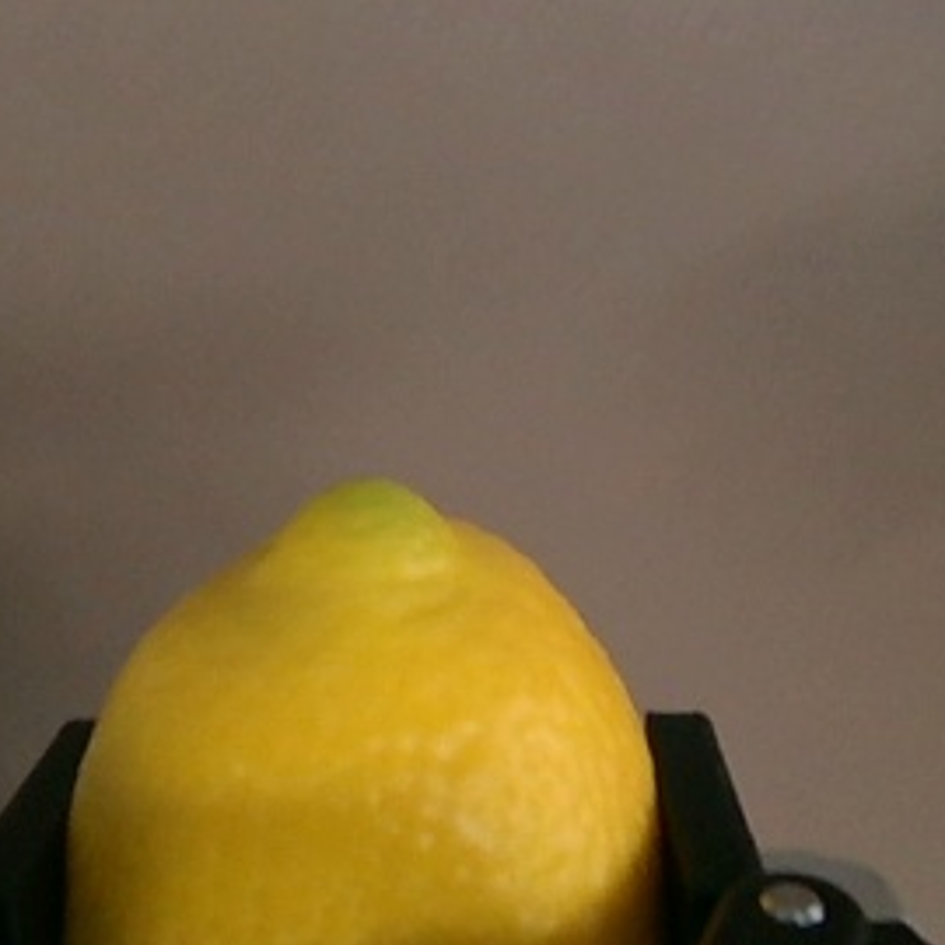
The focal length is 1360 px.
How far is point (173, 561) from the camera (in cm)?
34.3
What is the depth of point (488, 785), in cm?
11.7
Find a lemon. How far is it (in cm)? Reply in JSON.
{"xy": [369, 848], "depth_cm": 11.3}
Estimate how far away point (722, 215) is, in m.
0.34
